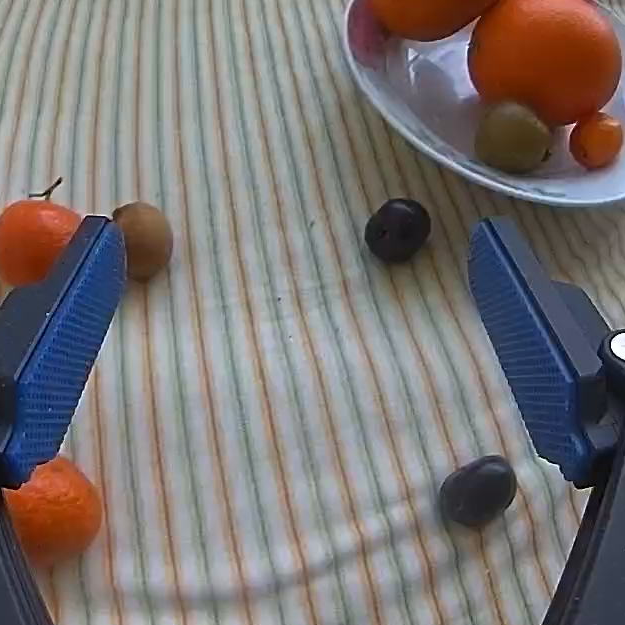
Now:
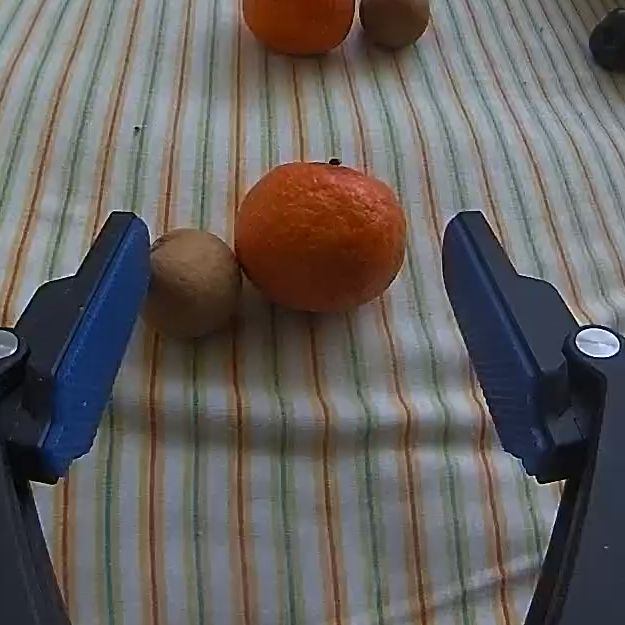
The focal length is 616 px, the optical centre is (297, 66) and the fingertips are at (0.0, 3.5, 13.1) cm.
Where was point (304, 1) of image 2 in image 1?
[31, 260]
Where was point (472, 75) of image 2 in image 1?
[220, 298]
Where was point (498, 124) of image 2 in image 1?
[236, 357]
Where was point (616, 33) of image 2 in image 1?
[387, 227]
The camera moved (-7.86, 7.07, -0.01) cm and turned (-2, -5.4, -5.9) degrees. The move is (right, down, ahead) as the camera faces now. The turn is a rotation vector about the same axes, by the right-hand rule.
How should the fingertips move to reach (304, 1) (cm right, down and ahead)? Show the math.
Match in image 1: (31, 260)
Lens distortion: too large to triangulate
Depth by eye: about 19.6 cm
Right of the camera = (x - centre x) * depth / focal length = (304 - 297) * 19.6 / 616 = 0.2 cm
Down from the camera = (y - centre y) * depth / focal length = (1 - 66) * 19.6 / 616 = -2.1 cm
Offset = (right, down, depth) - fingertips = (0.2, -2.1, 19.6) - (0.0, 3.5, 13.1) = (0.2, -5.6, 6.5) cm
If I closed now, would that point be between the fingertips? no
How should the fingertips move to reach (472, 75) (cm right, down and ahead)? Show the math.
Match in image 1: (220, 298)
Lens distortion: noticeable, but triangulation still works here
With the camera's turn undone = (220, 298) rotated by (2, 5.4, 5.9) degrees = (257, 266)
Shift in x = 257 - 472 = -215 px
Pixels from centre = 257 - 297 = -40 px
Depth = (focal length * move right - pixels from centre * move ahead) / shift = (616 * (-7.86) - (-40) * (-0.01)) / (-215) = (-4841.76 - 0.4) / (-215) = -4842.16 / (-215) = 22.5 cm
Right of the camera: about 6.6 cm
Down from the camera: about 0.4 cm
Offset = (right, down, depth) - fingertips = (6.6, 0.4, 22.5) - (0.0, 3.5, 13.1) = (6.6, -3.1, 9.4) cm
If I closed now, would that point be between the fingertips? no
